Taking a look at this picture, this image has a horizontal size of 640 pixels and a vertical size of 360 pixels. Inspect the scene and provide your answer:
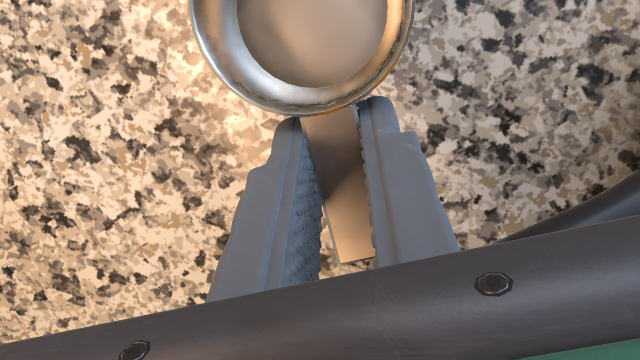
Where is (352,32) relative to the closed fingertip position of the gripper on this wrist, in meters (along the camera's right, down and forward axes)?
(0.005, -0.038, 0.003)

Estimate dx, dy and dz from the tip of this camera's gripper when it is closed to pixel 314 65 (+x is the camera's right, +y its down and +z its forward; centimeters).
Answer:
(-0.9, -2.7, 0.7)

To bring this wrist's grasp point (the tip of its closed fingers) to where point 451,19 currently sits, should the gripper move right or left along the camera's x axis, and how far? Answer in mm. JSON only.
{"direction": "right", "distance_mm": 58}

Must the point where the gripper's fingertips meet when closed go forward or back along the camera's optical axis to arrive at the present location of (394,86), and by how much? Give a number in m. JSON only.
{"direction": "forward", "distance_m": 0.085}

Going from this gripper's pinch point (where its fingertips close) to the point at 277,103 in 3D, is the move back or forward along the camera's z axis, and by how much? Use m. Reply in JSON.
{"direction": "back", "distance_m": 0.019}

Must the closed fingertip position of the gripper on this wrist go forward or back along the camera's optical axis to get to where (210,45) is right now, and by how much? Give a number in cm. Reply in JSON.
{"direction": "back", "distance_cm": 2.1}

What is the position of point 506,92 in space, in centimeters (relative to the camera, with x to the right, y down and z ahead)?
(9.5, -4.5, 26.5)

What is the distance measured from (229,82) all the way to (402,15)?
2.24 inches

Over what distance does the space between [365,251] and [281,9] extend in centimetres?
9.1

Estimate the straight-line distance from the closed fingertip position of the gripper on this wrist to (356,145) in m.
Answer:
0.023

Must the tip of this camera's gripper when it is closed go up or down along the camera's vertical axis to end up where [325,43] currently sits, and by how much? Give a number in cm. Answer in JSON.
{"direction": "up", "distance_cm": 3.5}

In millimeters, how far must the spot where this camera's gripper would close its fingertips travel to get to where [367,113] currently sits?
22

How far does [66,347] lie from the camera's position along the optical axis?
0.080 m

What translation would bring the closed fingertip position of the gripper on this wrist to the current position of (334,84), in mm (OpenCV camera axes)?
(-2, -20, 7)

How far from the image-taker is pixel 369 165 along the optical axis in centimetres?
13.2

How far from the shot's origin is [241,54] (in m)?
0.184

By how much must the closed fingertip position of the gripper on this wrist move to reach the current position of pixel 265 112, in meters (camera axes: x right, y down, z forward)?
(-0.036, -0.021, 0.095)

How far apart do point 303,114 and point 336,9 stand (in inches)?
1.92

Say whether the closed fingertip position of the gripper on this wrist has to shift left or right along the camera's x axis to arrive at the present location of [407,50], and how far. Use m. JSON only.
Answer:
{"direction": "right", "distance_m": 0.037}

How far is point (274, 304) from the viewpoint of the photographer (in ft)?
0.247
